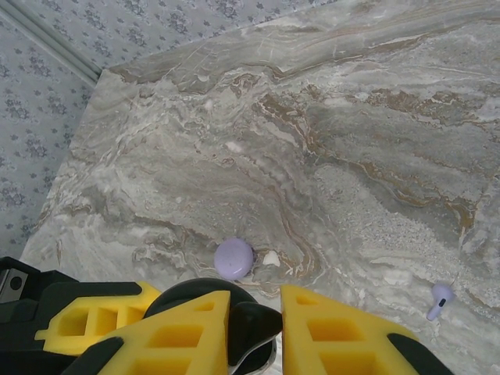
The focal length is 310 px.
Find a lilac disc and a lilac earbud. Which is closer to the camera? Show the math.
Lilac disc: pixel (233, 253), depth ≈ 35.9 cm
Lilac earbud: pixel (443, 294), depth ≈ 26.1 cm
Comparison: 26.1 < 35.9
Closer to the camera: lilac earbud
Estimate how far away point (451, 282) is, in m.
0.272
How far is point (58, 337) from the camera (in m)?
0.115
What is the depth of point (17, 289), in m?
0.140
